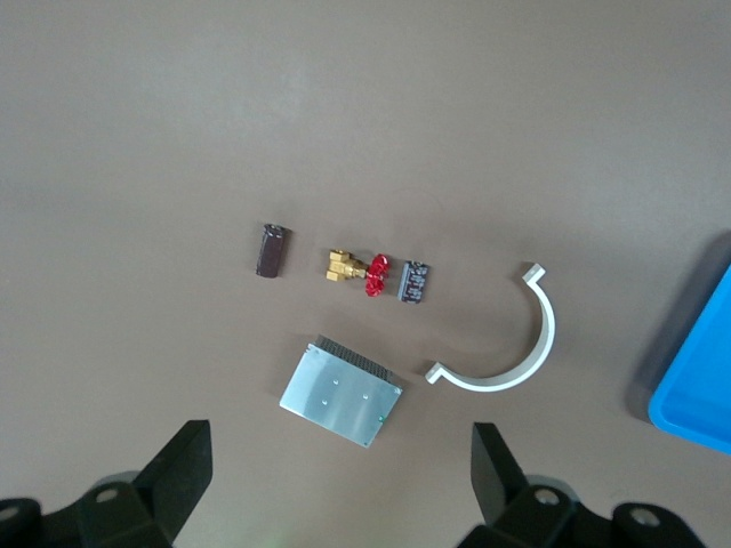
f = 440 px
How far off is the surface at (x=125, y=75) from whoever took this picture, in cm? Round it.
52 cm.
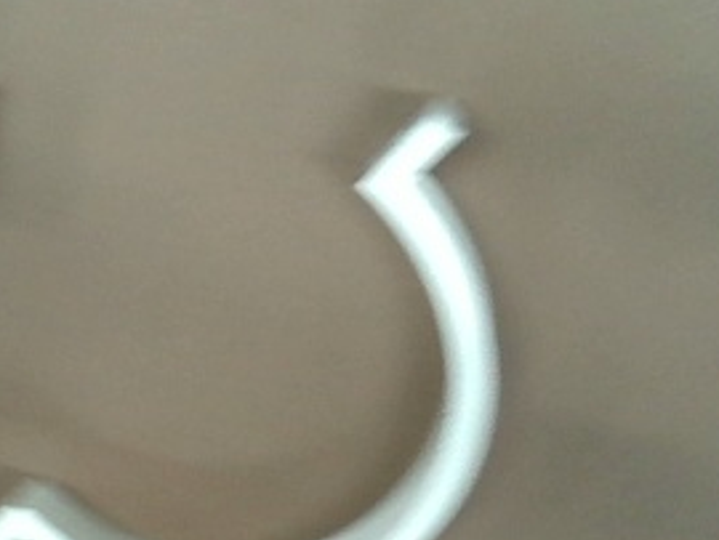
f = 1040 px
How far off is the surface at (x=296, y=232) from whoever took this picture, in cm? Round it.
30 cm.
